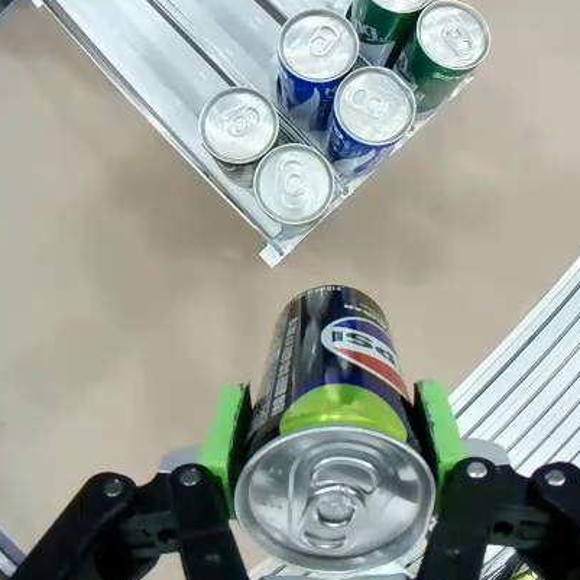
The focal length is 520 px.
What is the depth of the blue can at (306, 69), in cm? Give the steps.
Physical span ≈ 4.3 cm
Edge pixels: (281, 69), (349, 69)
Span in the image = 349 − 281 = 68 px
Distance from the camera = focal length × physical span / span in the image = 520 × 4.3 / 68 = 32.9 cm
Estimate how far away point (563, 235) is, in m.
0.477
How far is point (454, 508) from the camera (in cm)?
9.1
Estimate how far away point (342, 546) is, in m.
0.114
